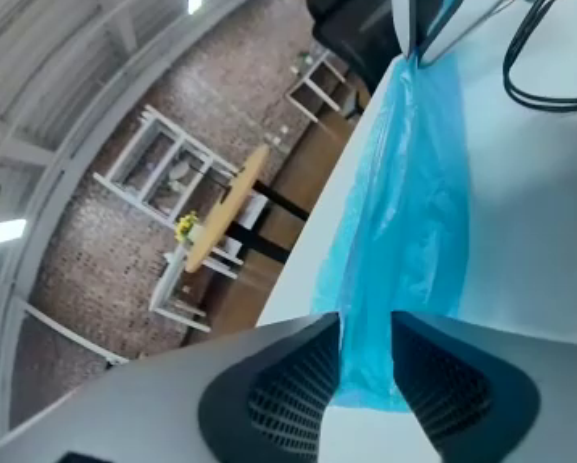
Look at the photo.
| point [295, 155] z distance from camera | 3.80 m |
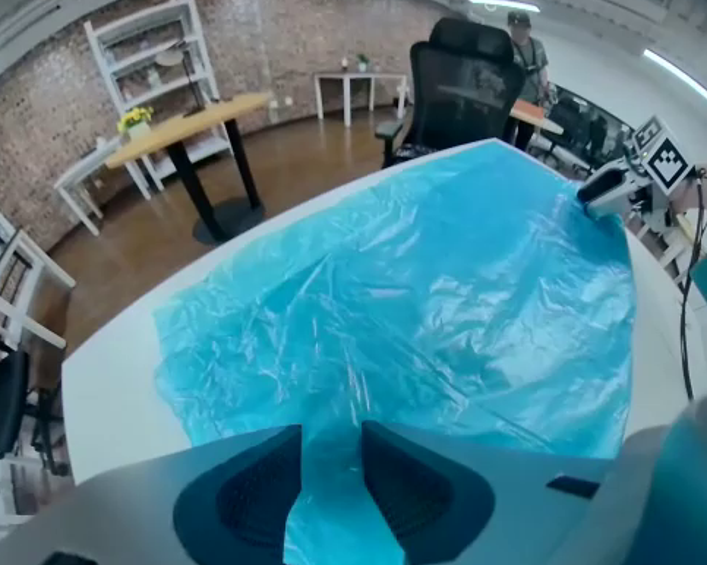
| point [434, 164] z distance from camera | 0.30 m |
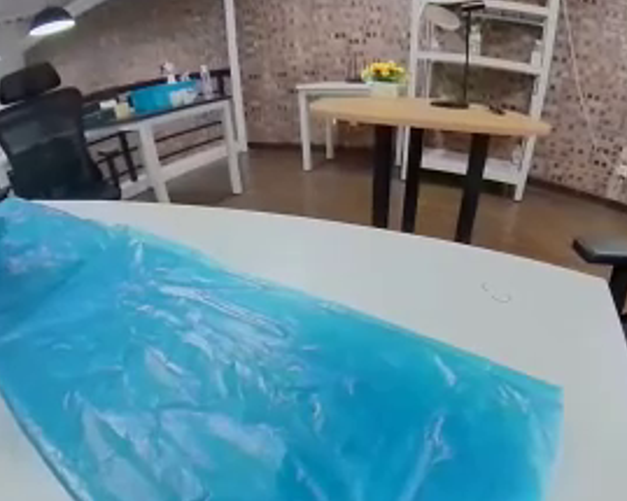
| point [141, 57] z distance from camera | 4.68 m |
